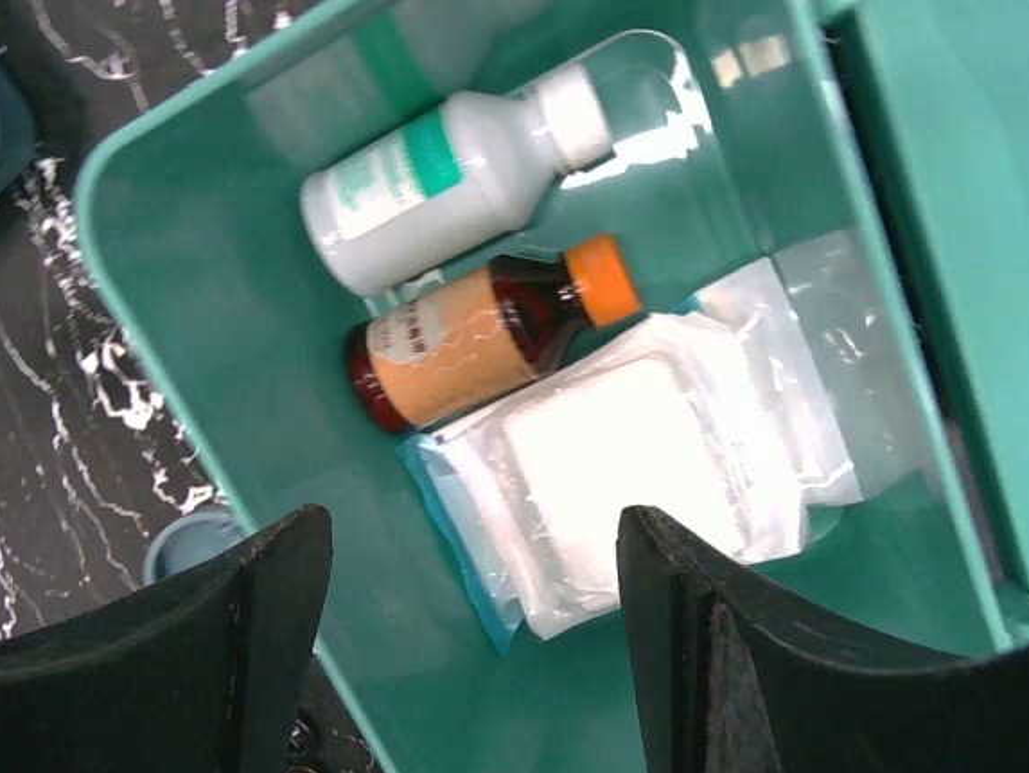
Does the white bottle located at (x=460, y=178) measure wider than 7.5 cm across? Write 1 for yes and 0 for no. 0
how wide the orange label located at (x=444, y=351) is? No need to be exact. 5 cm.
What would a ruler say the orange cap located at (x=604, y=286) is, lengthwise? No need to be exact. 3 cm.
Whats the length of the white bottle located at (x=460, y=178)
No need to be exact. 10 cm.
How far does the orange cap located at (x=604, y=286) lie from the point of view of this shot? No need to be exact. 23 cm.
